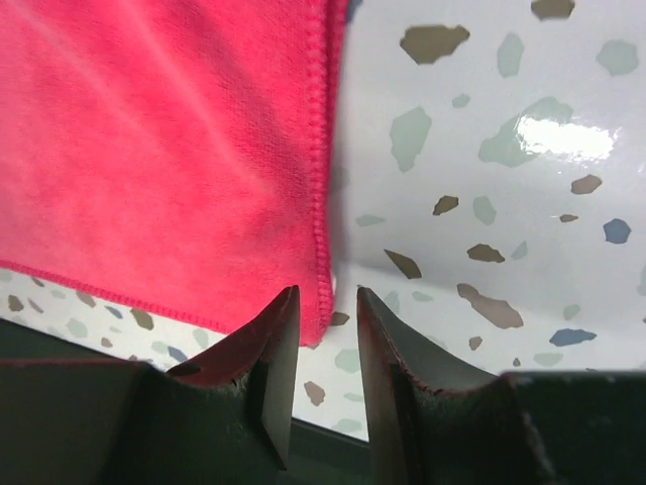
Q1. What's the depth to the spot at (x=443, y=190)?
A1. 14.1 cm.

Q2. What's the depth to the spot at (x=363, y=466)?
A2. 25.1 cm.

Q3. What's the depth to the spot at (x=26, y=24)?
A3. 14.7 cm.

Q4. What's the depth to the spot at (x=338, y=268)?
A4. 17.3 cm.

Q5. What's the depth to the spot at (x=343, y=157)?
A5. 14.5 cm.

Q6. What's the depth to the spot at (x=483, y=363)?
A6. 17.9 cm.

